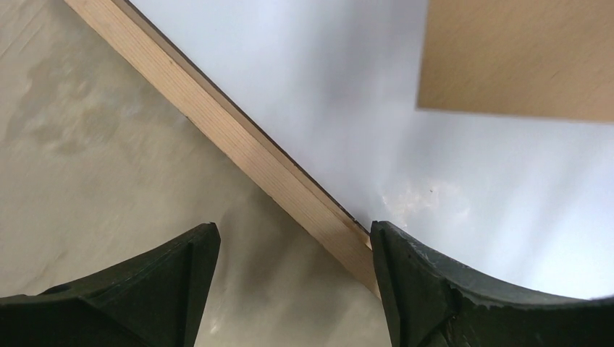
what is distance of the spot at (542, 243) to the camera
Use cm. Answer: 17.4 centimetres
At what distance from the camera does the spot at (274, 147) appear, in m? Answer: 0.149 metres
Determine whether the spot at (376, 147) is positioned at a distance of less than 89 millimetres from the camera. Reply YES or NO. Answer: NO
